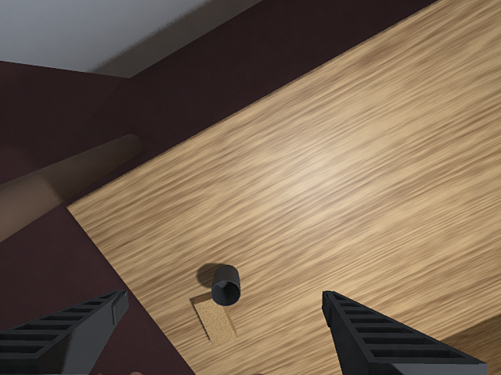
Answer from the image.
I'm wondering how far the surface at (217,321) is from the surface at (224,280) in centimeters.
11 centimeters
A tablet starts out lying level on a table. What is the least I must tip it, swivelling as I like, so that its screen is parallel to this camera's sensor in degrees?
17 deg
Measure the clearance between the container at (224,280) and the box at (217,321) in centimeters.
1 centimeter
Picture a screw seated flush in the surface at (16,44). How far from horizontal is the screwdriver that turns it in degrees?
0 deg
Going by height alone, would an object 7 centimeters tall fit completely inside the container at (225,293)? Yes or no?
No
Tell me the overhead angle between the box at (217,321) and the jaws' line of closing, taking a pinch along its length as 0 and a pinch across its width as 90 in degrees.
72 deg
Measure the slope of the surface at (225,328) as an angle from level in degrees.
1 deg
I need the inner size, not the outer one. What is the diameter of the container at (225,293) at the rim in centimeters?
5 centimeters
